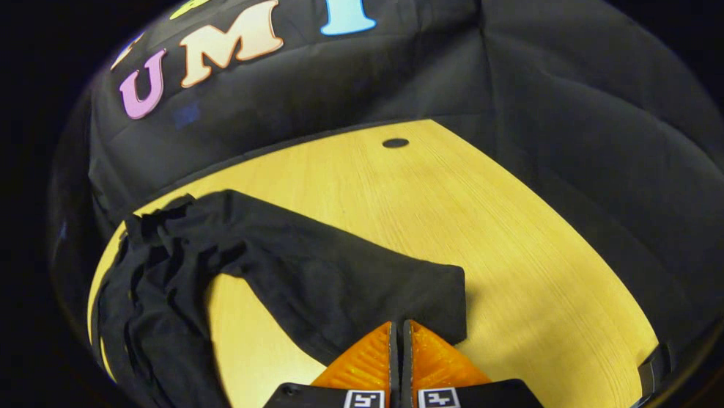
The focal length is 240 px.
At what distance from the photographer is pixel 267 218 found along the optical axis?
0.991ft

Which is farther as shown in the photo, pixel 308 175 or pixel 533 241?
pixel 308 175

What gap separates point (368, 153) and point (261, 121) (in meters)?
0.47

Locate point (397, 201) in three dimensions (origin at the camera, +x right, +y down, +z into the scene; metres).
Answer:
(0.045, -0.005, 0.305)

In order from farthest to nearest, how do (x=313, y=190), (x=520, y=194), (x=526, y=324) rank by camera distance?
(x=313, y=190) → (x=520, y=194) → (x=526, y=324)

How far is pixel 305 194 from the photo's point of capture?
1.194 ft

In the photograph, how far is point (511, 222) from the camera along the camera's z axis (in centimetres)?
23.1

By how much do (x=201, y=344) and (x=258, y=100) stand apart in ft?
2.46

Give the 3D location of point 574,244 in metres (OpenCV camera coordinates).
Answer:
(0.224, 0.038, 0.180)

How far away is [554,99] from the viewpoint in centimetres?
45.0

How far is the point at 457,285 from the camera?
5.91 inches

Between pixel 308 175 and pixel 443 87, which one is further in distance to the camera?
pixel 443 87

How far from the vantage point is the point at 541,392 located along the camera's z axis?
77 mm

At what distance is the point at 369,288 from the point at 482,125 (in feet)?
2.78

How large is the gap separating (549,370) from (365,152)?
18.27 inches

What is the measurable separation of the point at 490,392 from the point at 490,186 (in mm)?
303

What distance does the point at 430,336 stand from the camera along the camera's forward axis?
0.11m

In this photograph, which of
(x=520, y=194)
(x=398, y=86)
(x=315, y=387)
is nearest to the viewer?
(x=315, y=387)

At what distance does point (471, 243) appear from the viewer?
21.9 cm

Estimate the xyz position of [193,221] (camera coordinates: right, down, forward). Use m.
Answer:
(-0.287, 0.017, 0.334)

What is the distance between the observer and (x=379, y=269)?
0.664 feet

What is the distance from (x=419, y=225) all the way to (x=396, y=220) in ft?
0.09
